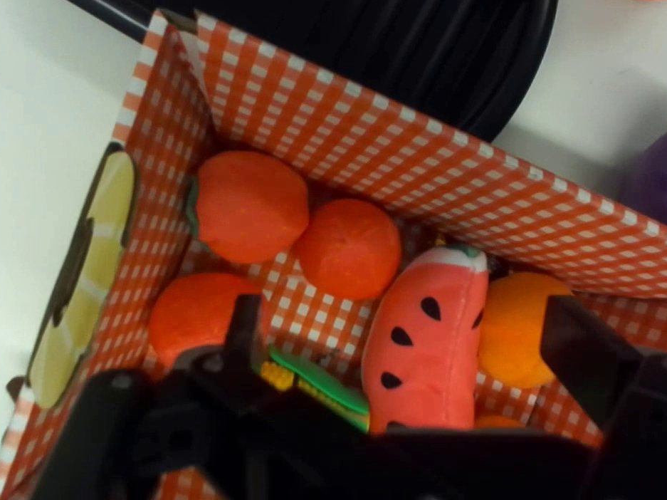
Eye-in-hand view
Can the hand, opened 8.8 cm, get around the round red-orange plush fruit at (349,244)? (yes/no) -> yes
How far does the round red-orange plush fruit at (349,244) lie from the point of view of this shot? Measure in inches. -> Approximately 9.2 in.
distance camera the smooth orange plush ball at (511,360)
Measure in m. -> Roughly 0.254 m from the viewpoint.
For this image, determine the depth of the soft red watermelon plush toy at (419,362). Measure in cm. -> Roughly 23.8 cm from the viewpoint.
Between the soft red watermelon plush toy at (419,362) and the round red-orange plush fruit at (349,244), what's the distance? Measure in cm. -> Around 6.3 cm.
